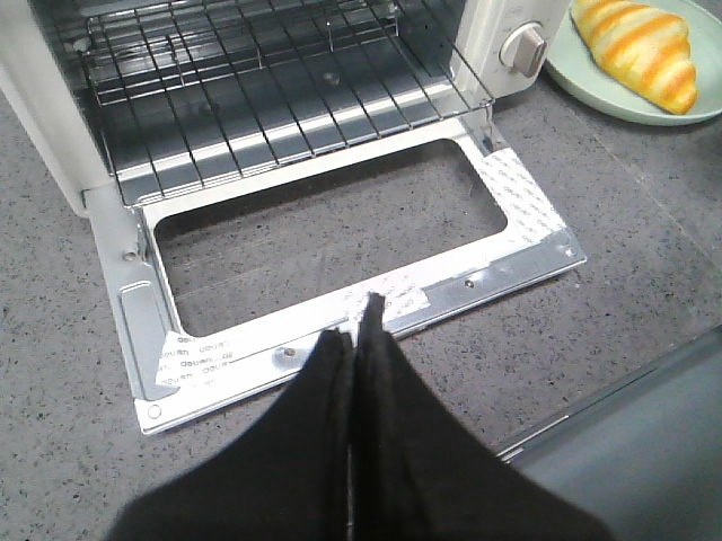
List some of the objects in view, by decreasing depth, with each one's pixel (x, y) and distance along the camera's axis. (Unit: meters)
1. light green plate: [570, 62]; 0.517 m
2. yellow bread: [646, 49]; 0.478 m
3. white toaster oven: [245, 174]; 0.371 m

